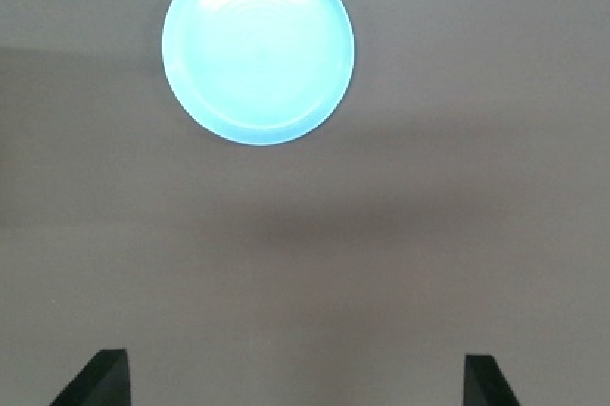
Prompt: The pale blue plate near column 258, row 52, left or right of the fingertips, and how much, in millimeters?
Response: With respect to the gripper tips, the lateral displacement of the pale blue plate near column 258, row 52 is 66 millimeters to the left.

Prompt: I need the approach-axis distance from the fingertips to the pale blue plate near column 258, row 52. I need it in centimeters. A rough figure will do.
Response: The approach depth from the fingertips to the pale blue plate near column 258, row 52 is about 42 centimeters.

